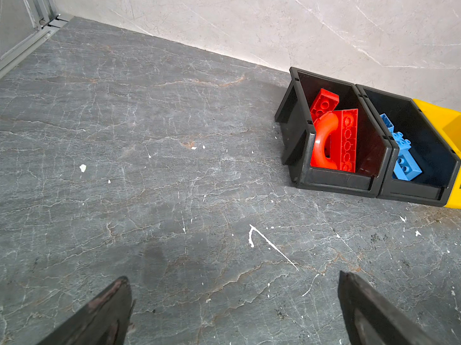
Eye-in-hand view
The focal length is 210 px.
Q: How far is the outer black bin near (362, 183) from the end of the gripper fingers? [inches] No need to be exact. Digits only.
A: 10
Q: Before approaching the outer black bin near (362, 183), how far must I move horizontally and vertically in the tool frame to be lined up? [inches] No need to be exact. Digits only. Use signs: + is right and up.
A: (7, -2)
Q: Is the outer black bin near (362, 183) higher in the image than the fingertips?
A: yes
